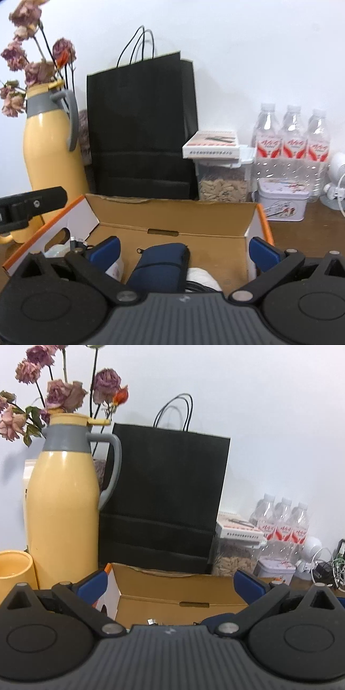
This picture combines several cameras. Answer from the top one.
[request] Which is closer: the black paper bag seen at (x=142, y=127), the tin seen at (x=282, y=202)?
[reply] Closer: the tin
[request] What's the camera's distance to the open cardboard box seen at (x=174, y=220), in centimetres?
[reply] The camera is 33.4 cm from the open cardboard box seen at (x=174, y=220).
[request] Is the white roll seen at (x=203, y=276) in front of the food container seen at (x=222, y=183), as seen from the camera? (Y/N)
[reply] Y
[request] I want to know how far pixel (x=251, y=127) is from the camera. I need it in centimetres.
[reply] Its depth is about 44.1 cm.
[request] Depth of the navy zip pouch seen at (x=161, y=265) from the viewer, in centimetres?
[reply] Close to 21.1 cm.
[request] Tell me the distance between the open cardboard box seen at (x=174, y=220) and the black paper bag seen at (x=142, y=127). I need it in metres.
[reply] I'd say 0.203 m.
